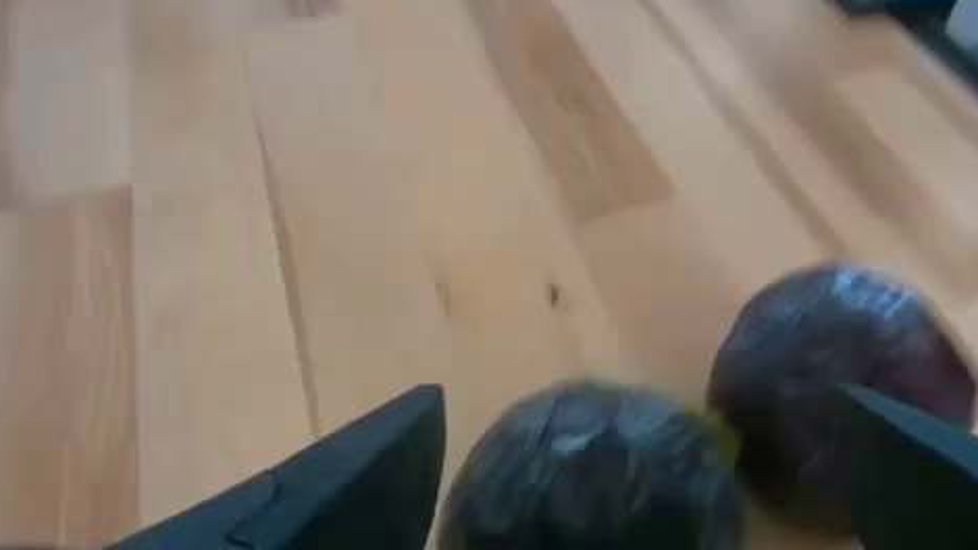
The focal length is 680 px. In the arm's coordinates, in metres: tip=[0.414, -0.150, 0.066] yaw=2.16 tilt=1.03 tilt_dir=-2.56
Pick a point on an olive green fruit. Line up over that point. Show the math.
Olive green fruit: at (585, 521)
Spot straight below the gripper: (646, 454)
Error right in the picture ≈ -0.011 m
Error up in the picture ≈ -0.011 m
Picture right, in the arm's axes = (cos(yaw), sin(yaw)) = (cos(2.16), sin(2.16)) = (-0.556, 0.831)
Picture up, in the arm's axes = (-sin(yaw), cos(yaw)) = (-0.831, -0.556)
Move = error right × picture right + error up × picture up = -0.011 × (-0.556, 0.831) + (-0.011) × (-0.831, -0.556) = (0.015, -0.003) m
Target = tip + move = (0.414, -0.150) + (0.015, -0.003) = (0.429, -0.153) m
Length of the move = √(0.015² + (-0.003)²) = 0.015 m
Lined up to begin with (within 0.02 m)? 0.015 < 0.02, so yes
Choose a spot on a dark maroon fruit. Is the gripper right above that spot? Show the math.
Dark maroon fruit: at (804, 361)
Spot straight below the gripper: (646, 454)
Error right in the picture ≈ 0.036 m
Error up in the picture ≈ 0.027 m
Picture right, in the arm's axes = (cos(yaw), sin(yaw)) = (cos(2.16), sin(2.16)) = (-0.556, 0.831)
Picture up, in the arm's axes = (-sin(yaw), cos(yaw)) = (-0.831, -0.556)
Move = error right × picture right + error up × picture up = 0.036 × (-0.556, 0.831) + 0.027 × (-0.831, -0.556) = (-0.042, 0.015) m
Target = tip + move = (0.414, -0.150) + (-0.042, 0.015) = (0.372, -0.135) m
Length of the move = √((-0.042)² + 0.015²) = 0.045 m
Lined up (within 0.02 m)? 0.045 ≥ 0.02, so no
